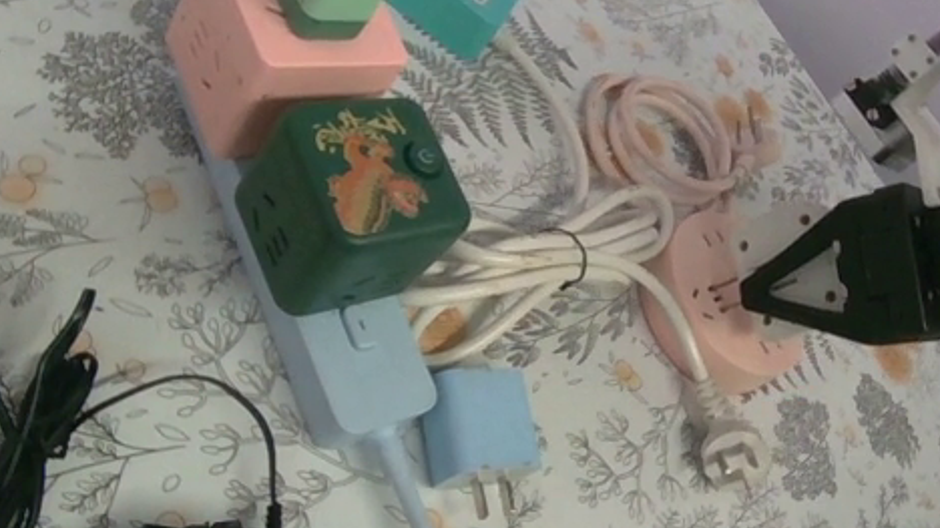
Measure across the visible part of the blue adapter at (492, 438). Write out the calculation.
Physical span ≈ 4.5 cm
Edge pixels: (424, 450), (535, 431)
Apparent span = √((535 − 424)² + (450 − 431)²) = 113 px
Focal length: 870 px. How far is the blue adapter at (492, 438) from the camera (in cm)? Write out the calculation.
Distance from the camera = focal length × physical span / apparent span = 870 × 4.5 / 113 = 34.6 cm
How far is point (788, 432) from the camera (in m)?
0.495
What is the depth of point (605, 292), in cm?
45.7
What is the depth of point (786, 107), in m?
0.678
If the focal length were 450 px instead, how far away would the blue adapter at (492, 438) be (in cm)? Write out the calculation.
Distance from the camera = focal length × physical span / apparent span = 450 × 4.5 / 113 = 17.9 cm
